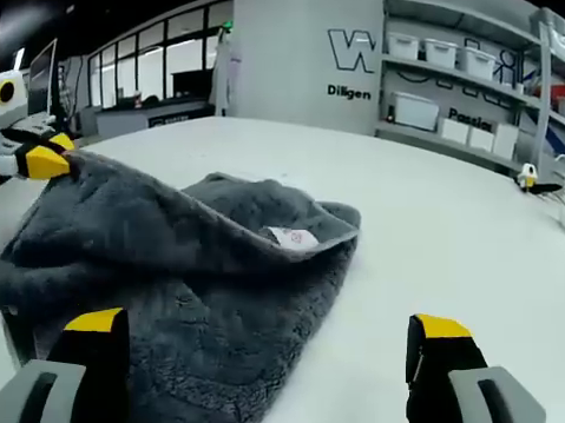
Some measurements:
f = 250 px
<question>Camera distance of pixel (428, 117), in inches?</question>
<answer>approx. 69.6 inches</answer>
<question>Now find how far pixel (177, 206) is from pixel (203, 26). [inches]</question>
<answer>approx. 168.9 inches</answer>
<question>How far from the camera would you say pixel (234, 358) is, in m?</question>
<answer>approx. 0.129 meters</answer>
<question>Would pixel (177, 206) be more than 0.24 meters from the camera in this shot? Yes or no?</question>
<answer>no</answer>
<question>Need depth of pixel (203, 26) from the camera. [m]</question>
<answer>approx. 3.039 meters</answer>
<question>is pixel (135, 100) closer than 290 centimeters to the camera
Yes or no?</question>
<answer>yes</answer>
